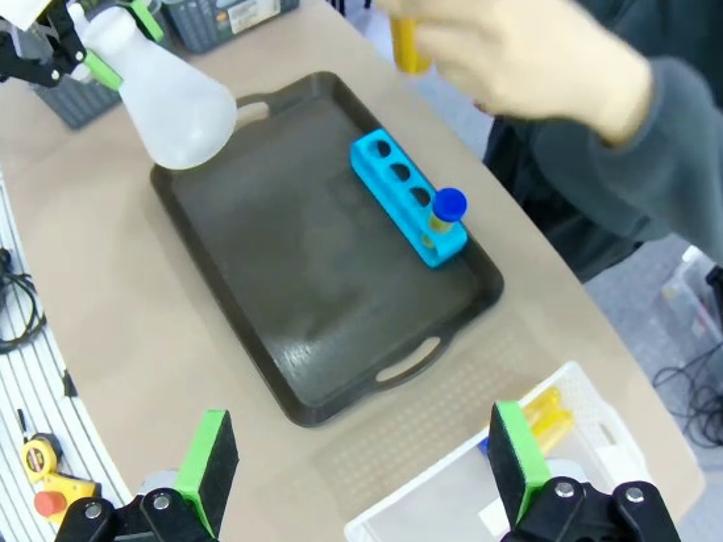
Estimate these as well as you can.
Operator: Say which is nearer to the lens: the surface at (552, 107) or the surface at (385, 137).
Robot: surface at (552, 107)
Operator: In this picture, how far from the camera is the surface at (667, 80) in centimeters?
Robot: 21.7
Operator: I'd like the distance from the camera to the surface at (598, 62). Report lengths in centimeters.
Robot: 21.9
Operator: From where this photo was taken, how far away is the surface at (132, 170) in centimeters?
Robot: 60.3
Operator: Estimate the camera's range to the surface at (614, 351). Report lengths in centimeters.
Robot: 53.0
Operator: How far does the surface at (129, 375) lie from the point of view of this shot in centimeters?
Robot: 51.7
